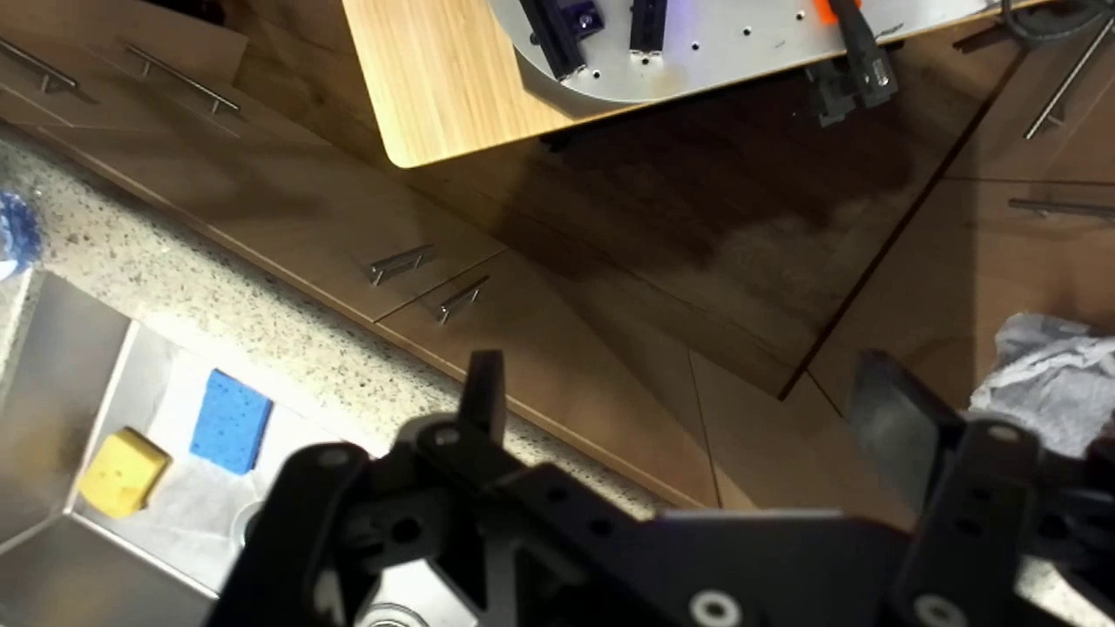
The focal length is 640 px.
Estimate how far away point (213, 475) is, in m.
0.771
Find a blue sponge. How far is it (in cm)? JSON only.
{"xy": [230, 421], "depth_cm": 73.8}
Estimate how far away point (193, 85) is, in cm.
103.8
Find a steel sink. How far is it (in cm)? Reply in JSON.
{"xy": [61, 384], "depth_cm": 67.7}
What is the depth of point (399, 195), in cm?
114.3
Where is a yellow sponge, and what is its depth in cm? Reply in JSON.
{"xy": [123, 471], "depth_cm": 77.1}
